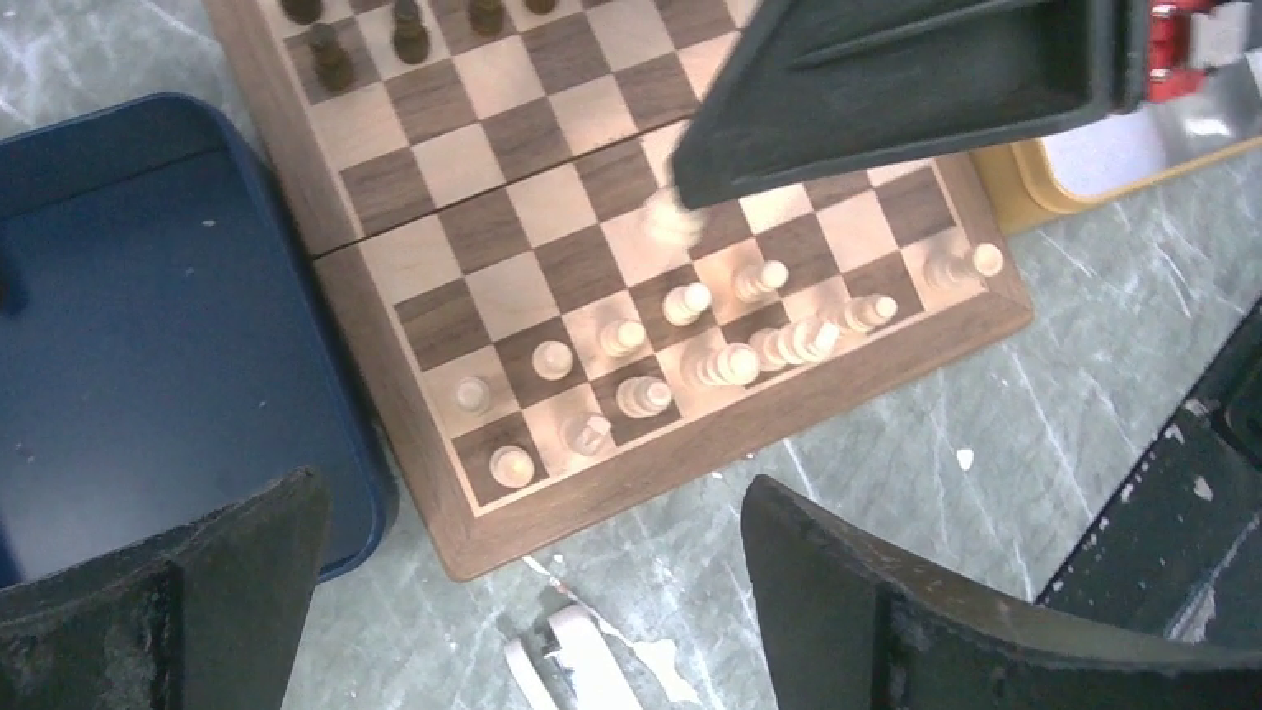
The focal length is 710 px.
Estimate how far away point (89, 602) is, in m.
0.079
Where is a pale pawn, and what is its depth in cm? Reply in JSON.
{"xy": [760, 279], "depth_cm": 28.5}
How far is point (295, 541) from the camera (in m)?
0.131
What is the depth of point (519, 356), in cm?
29.4
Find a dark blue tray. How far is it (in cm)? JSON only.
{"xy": [81, 419], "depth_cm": 29.3}
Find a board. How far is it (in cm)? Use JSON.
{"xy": [473, 172], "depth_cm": 29.4}
